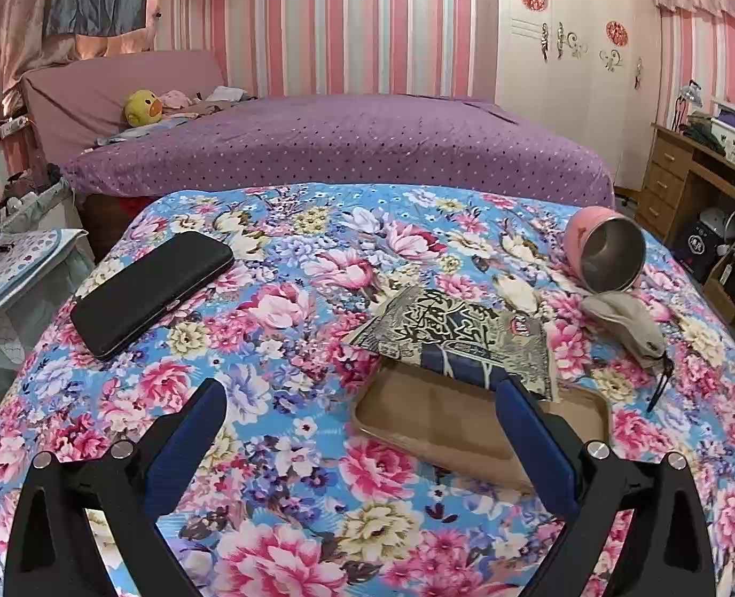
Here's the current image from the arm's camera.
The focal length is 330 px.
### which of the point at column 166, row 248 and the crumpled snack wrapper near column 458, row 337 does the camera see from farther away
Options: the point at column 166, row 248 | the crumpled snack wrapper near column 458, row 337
the point at column 166, row 248

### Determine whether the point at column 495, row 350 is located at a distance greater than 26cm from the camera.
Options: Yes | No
No

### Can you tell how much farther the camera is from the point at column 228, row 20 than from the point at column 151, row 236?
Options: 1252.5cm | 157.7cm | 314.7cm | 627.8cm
157.7cm

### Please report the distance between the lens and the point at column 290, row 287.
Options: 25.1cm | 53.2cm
25.1cm

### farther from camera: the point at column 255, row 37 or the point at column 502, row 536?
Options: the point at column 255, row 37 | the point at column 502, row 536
the point at column 255, row 37

